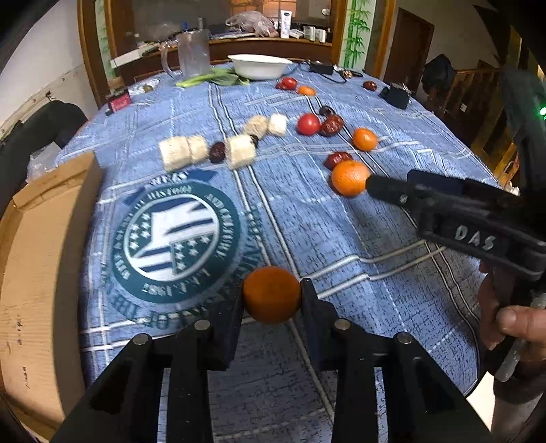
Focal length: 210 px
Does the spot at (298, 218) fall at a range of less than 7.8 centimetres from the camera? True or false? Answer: false
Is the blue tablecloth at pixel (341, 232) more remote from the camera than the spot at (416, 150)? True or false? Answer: false
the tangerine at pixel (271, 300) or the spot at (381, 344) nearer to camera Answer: spot at (381, 344)
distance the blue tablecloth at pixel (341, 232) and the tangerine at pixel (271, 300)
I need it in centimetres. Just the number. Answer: 8.4
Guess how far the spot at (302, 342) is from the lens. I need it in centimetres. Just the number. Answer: 11.5
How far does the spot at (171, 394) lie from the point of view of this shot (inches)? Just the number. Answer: 1.6
